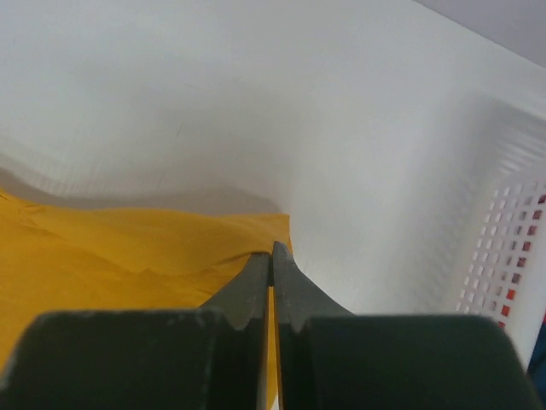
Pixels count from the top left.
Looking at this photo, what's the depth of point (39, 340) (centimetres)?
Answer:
Looks like 3.1 centimetres.
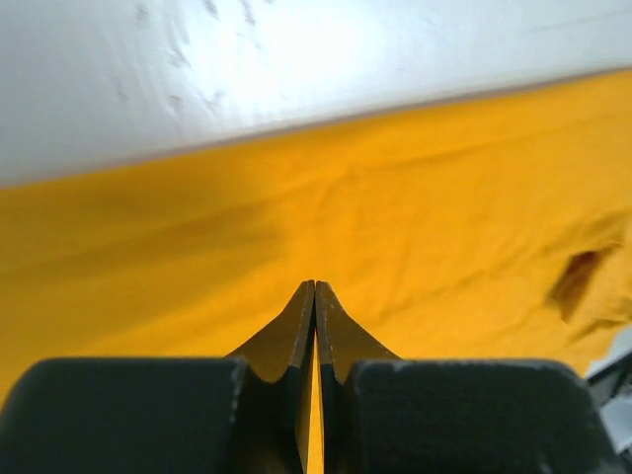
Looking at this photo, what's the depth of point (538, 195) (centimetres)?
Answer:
Looks like 22.7 centimetres.
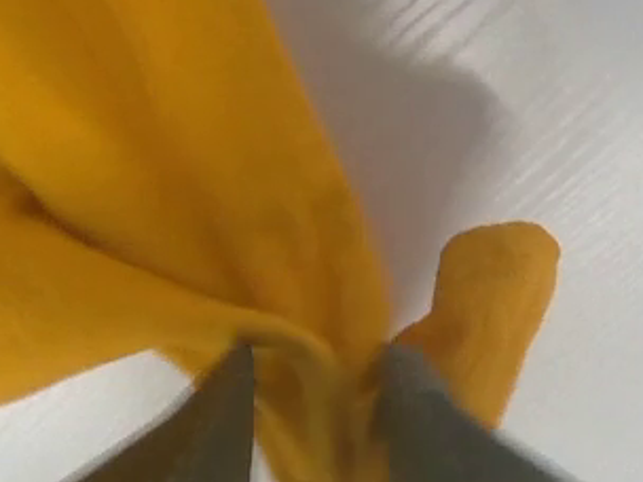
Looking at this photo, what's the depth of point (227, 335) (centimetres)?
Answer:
Looks like 19.6 centimetres.
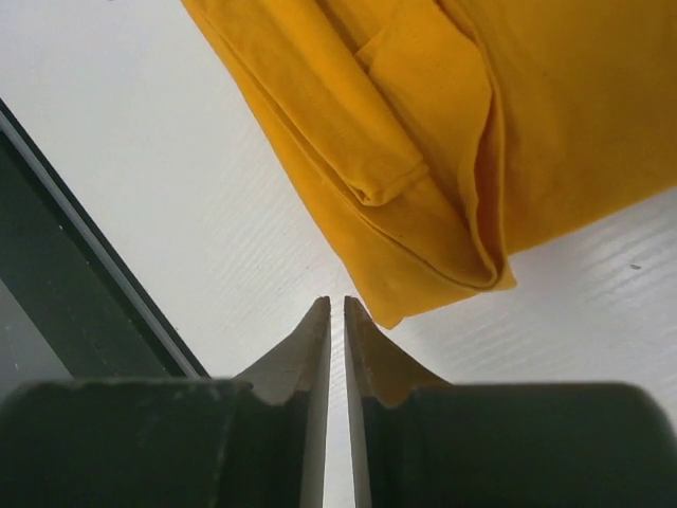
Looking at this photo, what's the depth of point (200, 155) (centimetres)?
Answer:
Looks like 24.2 centimetres.
